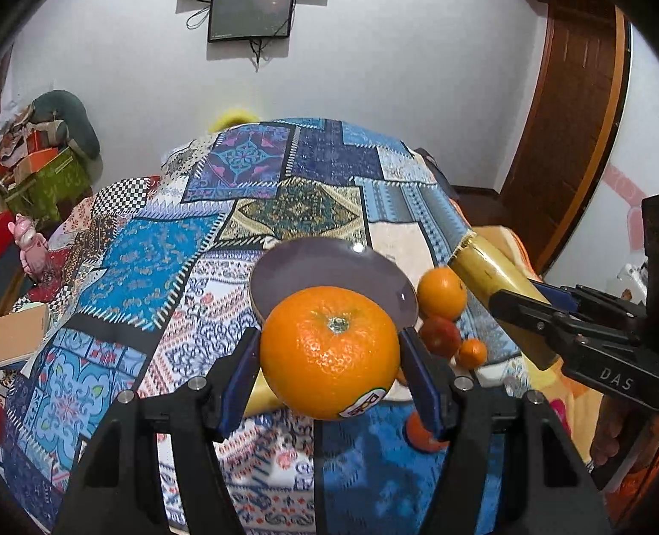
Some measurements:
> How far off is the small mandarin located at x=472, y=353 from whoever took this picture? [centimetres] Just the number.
23.5
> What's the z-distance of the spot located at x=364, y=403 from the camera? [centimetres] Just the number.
9.2
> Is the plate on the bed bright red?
No, it's grayish.
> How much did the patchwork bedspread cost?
I can't tell its price from the photo.
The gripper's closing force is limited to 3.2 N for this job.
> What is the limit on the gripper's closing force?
The closing force is limited to 3.2 N.
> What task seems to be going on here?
Picking up an orange with a gripper
